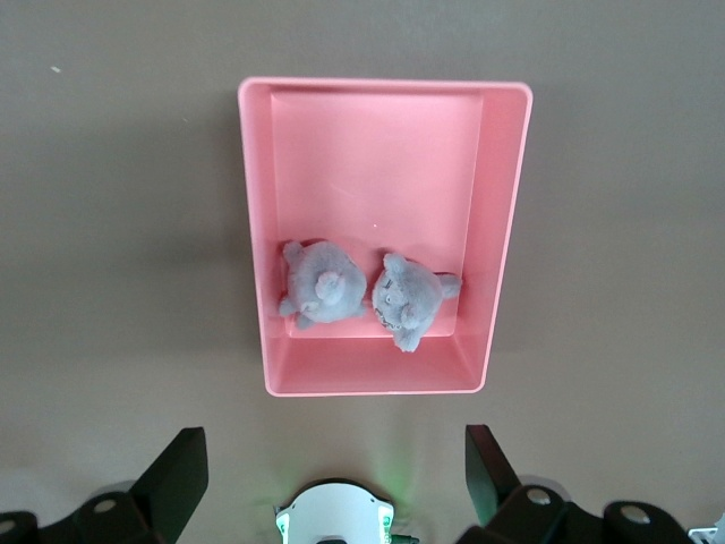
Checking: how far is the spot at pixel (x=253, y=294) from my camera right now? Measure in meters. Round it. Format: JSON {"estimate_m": 0.54}
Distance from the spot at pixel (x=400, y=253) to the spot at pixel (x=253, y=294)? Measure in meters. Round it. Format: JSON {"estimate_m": 0.19}
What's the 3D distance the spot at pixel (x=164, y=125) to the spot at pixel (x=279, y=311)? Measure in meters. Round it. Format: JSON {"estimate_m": 0.23}
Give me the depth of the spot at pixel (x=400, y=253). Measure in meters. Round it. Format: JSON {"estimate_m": 0.52}
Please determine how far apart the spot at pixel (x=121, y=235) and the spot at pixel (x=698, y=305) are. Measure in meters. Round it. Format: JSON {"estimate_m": 0.73}
